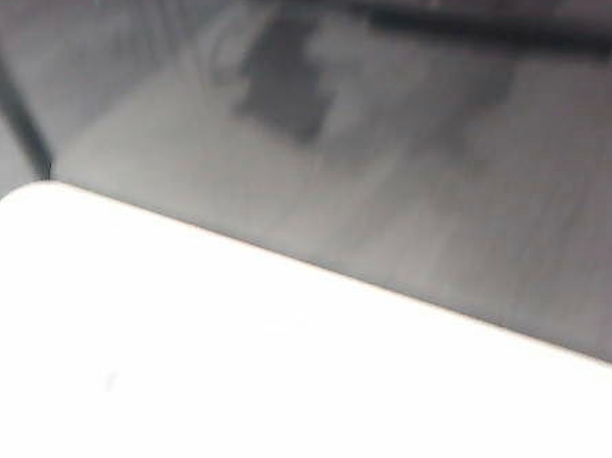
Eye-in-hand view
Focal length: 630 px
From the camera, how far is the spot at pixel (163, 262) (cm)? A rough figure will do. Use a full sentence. The spot at pixel (163, 262) lies at roughly 64 cm from the camera.
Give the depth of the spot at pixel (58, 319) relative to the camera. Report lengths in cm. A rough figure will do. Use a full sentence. The camera sees the spot at pixel (58, 319) at a depth of 59 cm.
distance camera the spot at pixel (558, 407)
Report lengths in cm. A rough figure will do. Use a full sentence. From the viewpoint of this photo, the spot at pixel (558, 407) is 49 cm away.
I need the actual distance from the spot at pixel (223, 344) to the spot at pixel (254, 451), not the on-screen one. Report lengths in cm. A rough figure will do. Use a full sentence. A straight line from the spot at pixel (223, 344) to the spot at pixel (254, 451) would be 11 cm long.
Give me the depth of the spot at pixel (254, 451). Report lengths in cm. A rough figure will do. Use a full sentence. In camera coordinates, the spot at pixel (254, 451) has a depth of 48 cm.
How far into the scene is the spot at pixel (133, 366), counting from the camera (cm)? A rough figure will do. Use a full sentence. The depth at the spot at pixel (133, 366) is 55 cm.
